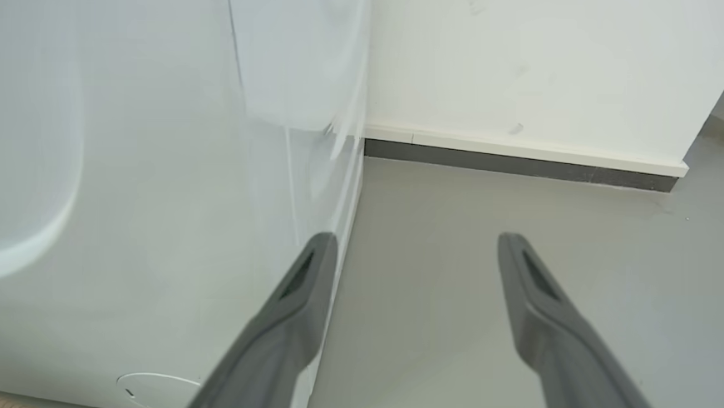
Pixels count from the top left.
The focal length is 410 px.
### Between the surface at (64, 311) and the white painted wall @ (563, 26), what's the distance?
approximately 79 cm

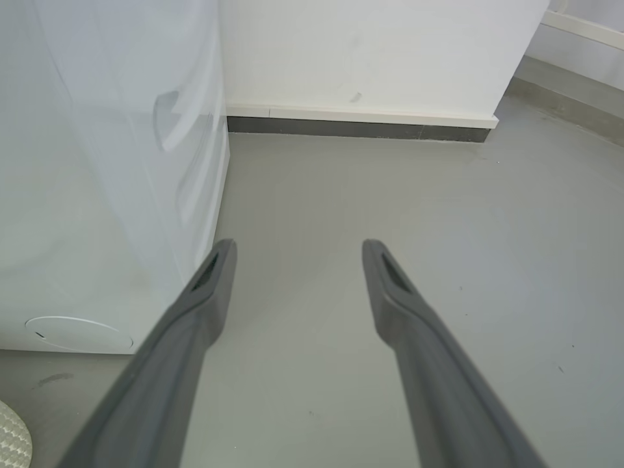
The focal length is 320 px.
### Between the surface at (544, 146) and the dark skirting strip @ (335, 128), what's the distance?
approximately 60 cm

